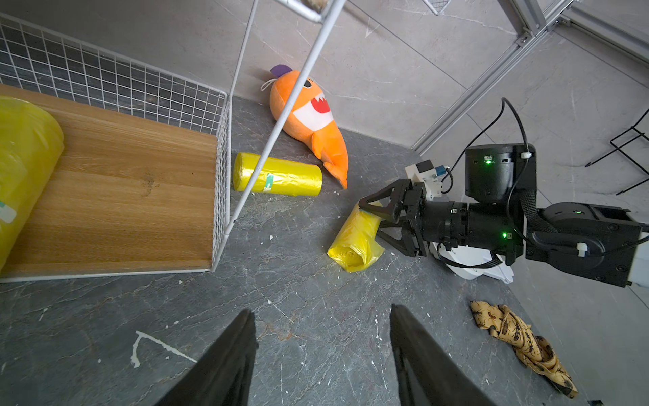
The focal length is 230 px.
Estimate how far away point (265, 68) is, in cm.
46.3
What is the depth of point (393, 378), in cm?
28.2
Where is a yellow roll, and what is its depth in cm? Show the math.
Pixel: (355, 242)
Edges: (340, 229), (381, 255)
Apparent size = sqrt((381 - 340)**2 + (255 - 229)**2) = 49 px
Actual size ~ 6.8 cm
Depth = focal length * actual size / apparent size = 230 * 6.8 / 49 = 31.9 cm
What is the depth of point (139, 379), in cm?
17.5
